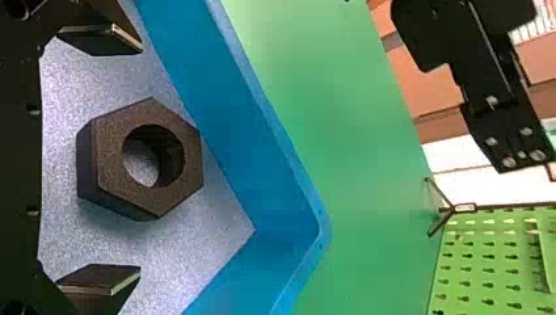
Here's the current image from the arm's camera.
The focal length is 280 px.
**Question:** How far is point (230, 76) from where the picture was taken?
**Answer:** 26.1 cm

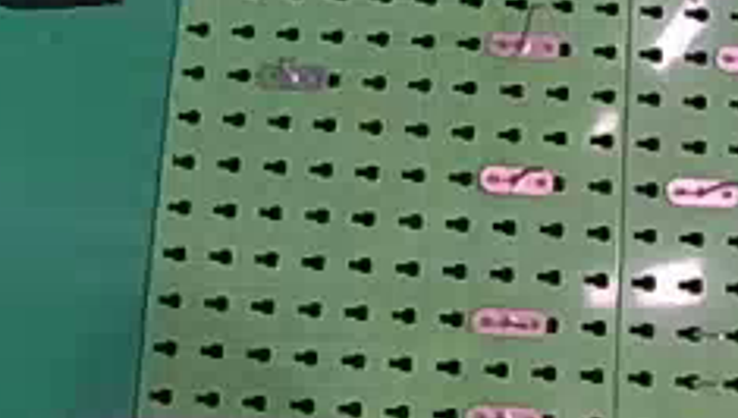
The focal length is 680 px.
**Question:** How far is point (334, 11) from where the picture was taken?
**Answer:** 75.4 cm

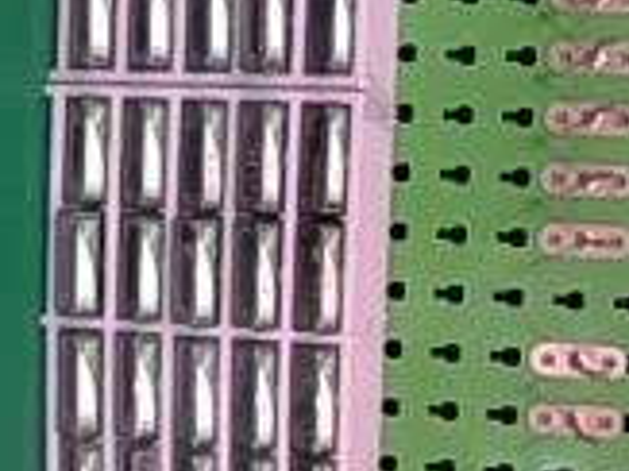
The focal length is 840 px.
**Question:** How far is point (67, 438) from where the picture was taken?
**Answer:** 60.7 cm

